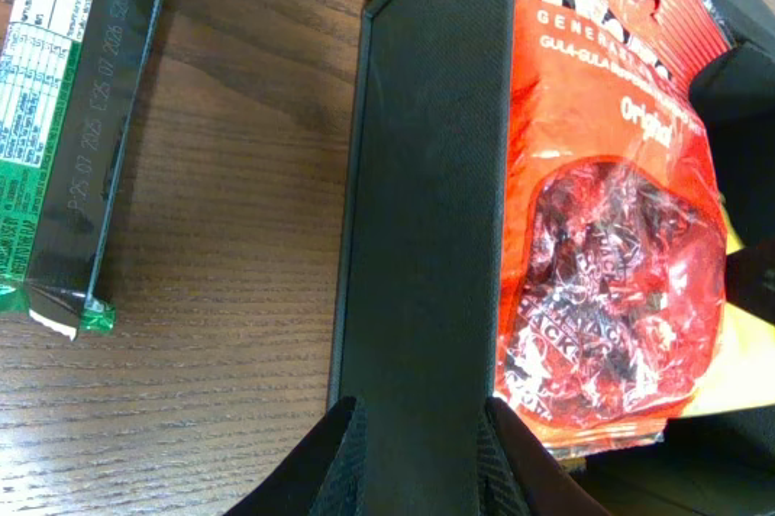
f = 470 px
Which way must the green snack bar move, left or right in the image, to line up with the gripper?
right

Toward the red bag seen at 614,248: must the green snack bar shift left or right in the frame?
right

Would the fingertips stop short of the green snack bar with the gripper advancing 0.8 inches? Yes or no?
yes

